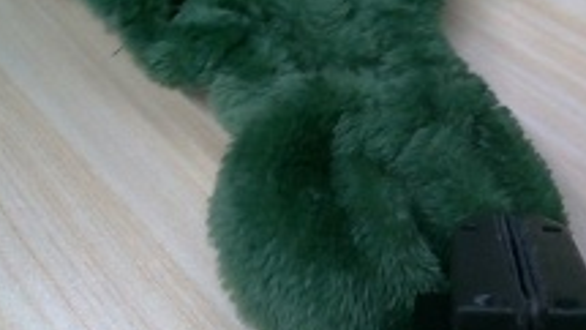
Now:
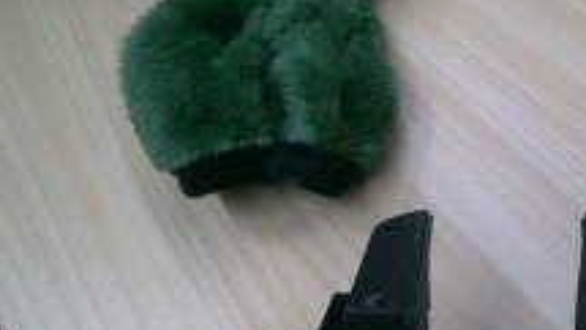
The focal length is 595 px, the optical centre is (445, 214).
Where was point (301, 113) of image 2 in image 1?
moved
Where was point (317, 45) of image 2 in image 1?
moved
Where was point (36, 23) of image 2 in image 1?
out of view
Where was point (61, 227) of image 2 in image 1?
out of view
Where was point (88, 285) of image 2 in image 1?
out of view
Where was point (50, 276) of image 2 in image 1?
out of view
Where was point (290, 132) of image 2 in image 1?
moved
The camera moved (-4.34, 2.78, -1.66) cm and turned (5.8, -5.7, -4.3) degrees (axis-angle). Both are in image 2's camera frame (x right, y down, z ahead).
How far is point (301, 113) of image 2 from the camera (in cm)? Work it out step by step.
Match in image 1: it moved, so can't triangulate
Depth by eye ≈ 14.8 cm
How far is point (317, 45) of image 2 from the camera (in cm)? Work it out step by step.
Match in image 1: it moved, so can't triangulate
Depth by eye ≈ 15.8 cm
